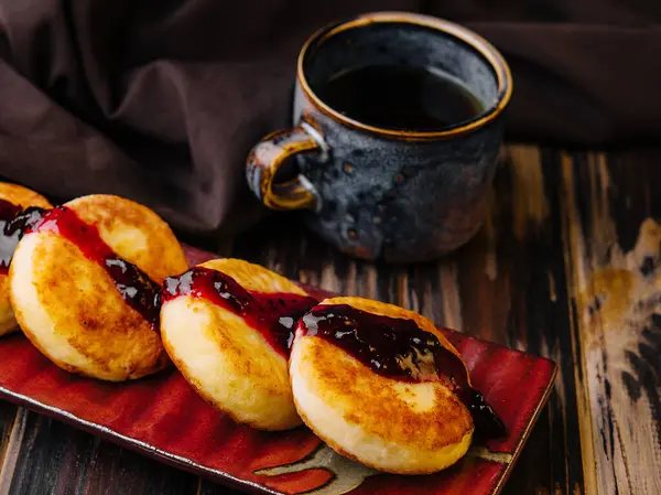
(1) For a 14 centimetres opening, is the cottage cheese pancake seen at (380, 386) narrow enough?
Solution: Yes
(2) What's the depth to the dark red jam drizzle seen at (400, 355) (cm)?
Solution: 48 centimetres
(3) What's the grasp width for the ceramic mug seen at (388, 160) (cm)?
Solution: 9 centimetres
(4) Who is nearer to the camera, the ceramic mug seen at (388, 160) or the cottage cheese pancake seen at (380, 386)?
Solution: The cottage cheese pancake
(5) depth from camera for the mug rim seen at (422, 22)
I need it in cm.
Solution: 59 centimetres
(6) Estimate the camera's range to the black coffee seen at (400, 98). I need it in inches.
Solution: 23 inches
